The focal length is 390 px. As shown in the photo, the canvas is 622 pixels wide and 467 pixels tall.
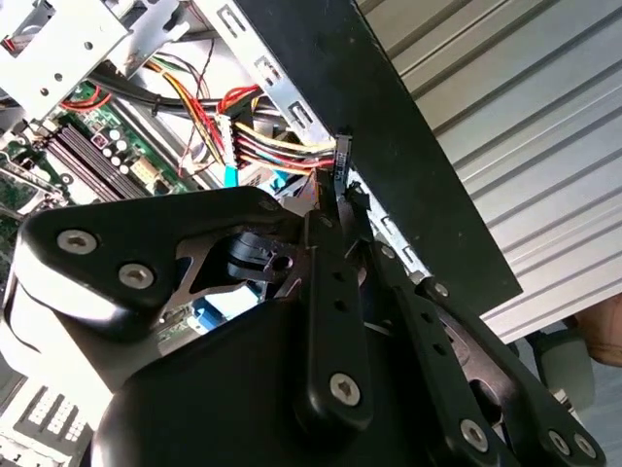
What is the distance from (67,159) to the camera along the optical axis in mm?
327

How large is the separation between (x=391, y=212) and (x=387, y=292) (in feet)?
0.280

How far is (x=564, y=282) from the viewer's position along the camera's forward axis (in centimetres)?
43.3

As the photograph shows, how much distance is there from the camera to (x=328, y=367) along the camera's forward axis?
0.219 feet

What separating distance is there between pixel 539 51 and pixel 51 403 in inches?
22.07

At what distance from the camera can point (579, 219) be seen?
393 millimetres

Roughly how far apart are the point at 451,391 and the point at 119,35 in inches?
6.77

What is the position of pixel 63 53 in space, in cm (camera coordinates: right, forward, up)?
(-10.2, 15.7, 7.3)

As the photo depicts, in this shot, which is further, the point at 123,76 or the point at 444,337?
the point at 123,76

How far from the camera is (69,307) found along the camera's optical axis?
0.066 metres

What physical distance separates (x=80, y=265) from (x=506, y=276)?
0.202 m

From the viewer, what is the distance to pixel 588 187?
375mm

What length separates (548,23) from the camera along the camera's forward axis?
300mm

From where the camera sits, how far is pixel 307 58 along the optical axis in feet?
0.493

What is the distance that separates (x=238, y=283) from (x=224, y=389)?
0.051 metres

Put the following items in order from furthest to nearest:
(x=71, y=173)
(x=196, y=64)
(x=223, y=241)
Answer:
(x=71, y=173) → (x=196, y=64) → (x=223, y=241)

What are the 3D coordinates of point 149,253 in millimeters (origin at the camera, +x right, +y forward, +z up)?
(-32, 77, -4)

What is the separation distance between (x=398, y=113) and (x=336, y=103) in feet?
0.087

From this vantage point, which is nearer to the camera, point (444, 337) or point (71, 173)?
point (444, 337)

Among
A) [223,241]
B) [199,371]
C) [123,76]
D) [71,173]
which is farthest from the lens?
[71,173]

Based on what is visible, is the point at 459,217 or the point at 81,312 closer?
the point at 81,312

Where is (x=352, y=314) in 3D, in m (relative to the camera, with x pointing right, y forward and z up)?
(0.009, 0.083, -0.018)

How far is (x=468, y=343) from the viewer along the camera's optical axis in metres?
0.106
